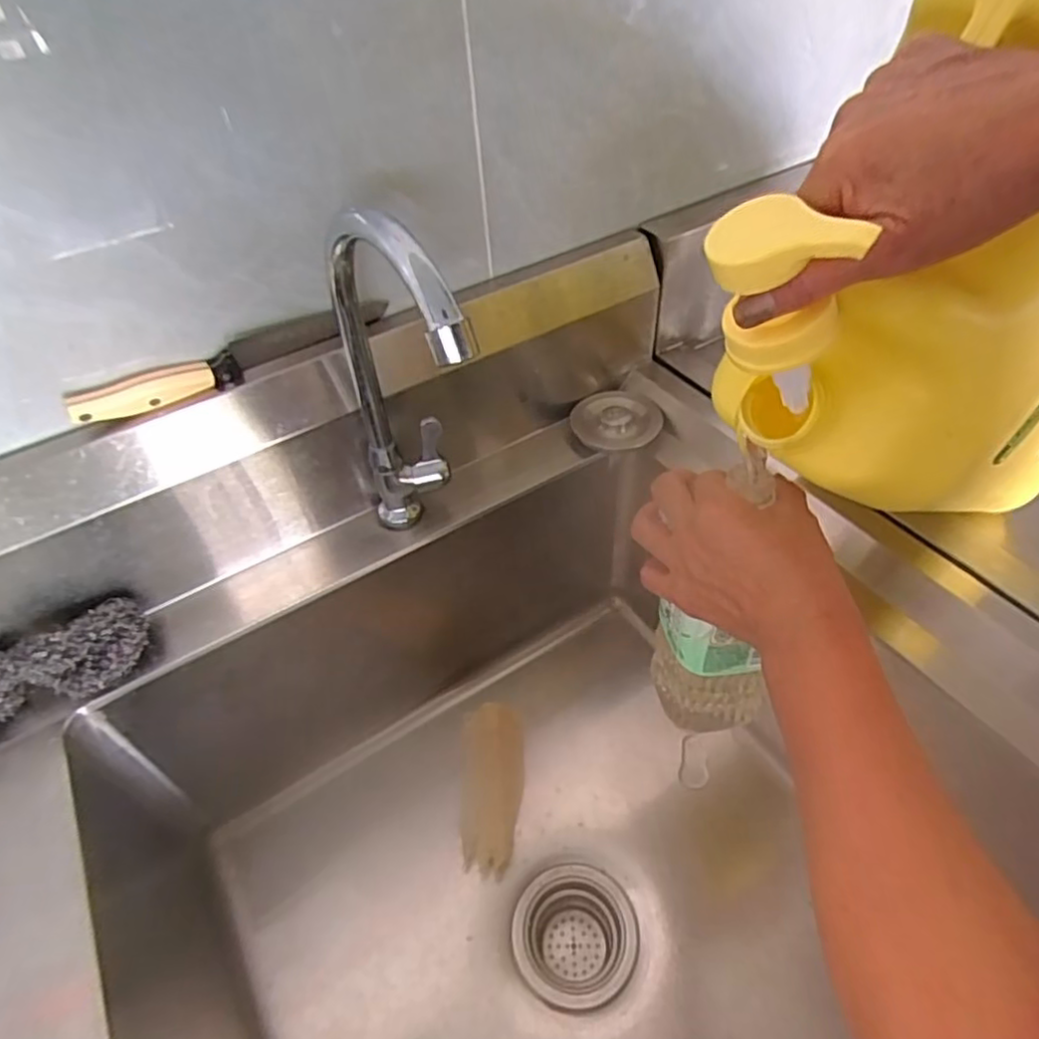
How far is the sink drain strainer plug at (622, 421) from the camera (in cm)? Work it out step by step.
Edges: (568, 421), (664, 421)
Physical span parallel to the image plane ≈ 9.0 cm
Apparent span = 664 - 568 = 96 px
Focal length ≈ 660 px
Distance = focal length * physical span / apparent span = 660 * 9.0 / 96 = 61.9 cm
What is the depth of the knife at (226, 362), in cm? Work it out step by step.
Edges: (68, 418), (387, 309)
Physical span parallel to the image plane ≈ 24.2 cm
Apparent span = sqrt((387 - 68)^2 + (418 - 309)^2) = 337 px
Distance = focal length * physical span / apparent span = 660 * 24.2 / 337 = 47.4 cm
